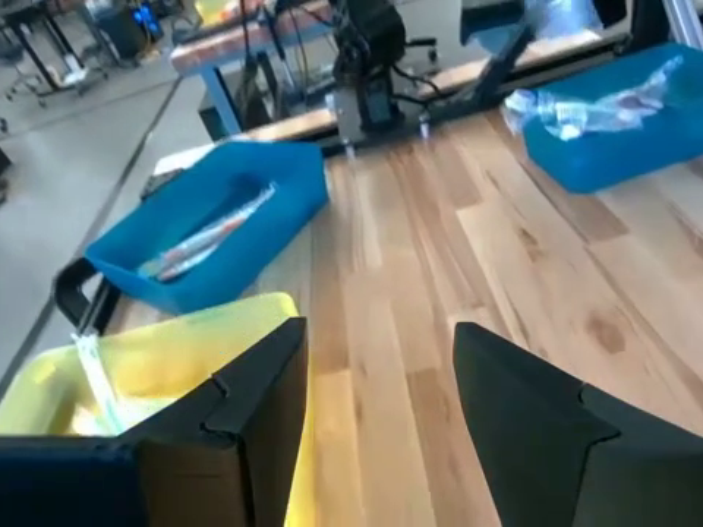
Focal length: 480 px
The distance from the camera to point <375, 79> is 63.5 cm.
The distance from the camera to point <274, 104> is 265.9 cm.
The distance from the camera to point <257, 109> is 228.5 cm.
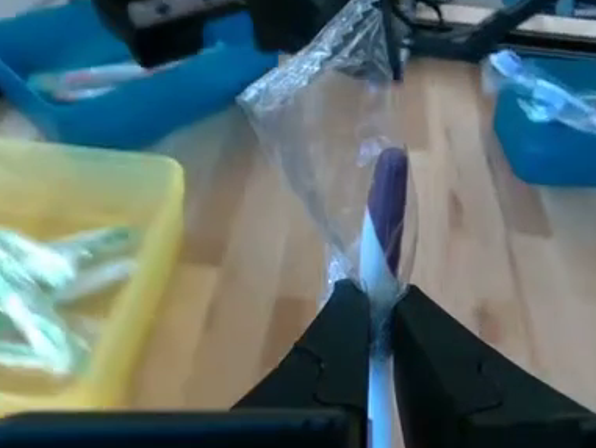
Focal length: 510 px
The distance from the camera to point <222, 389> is 31.8 cm.
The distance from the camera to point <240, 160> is 48.3 cm.
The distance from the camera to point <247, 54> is 51.8 cm.
